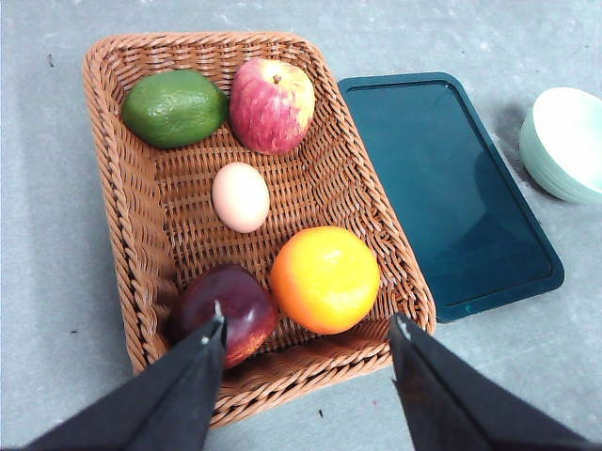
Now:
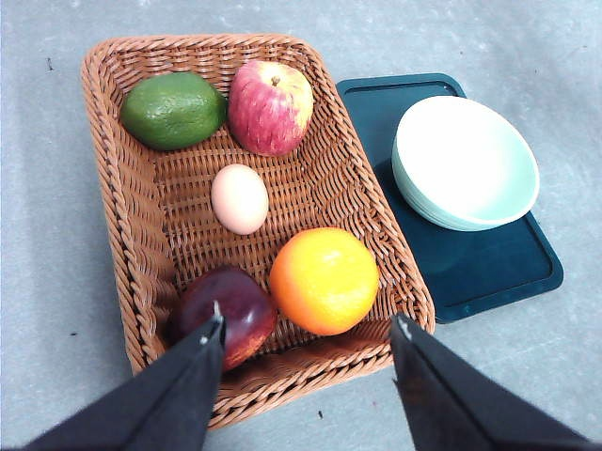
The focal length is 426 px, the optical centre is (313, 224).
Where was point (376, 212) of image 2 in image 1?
[377, 211]
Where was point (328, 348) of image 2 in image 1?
[329, 347]
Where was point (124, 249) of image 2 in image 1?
[125, 247]
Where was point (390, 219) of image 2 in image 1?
[392, 218]
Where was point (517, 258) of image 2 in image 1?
[518, 258]
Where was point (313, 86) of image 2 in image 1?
[315, 85]
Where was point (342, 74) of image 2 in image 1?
[344, 73]
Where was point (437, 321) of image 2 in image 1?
[438, 321]
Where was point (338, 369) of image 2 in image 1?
[338, 368]
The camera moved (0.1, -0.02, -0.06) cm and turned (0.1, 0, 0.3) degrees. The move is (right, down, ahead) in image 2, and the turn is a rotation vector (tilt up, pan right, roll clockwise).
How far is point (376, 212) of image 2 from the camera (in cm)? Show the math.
Same point in image 1: (377, 211)
Lens distortion: small
Without the rotation = (377, 211) rotated by (-0.1, 0, -0.3) degrees = (377, 211)
Disparity in x = 377 − 376 = 1 px, too small to triangulate
Depth ≈ 33.3 cm
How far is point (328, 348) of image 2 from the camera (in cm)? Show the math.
Same point in image 1: (329, 347)
Lens distortion: small
Without the rotation = (329, 347) rotated by (-0.1, 0, -0.3) degrees = (330, 348)
Disparity in x = 330 − 328 = 2 px, too small to triangulate
Depth ≈ 30.2 cm
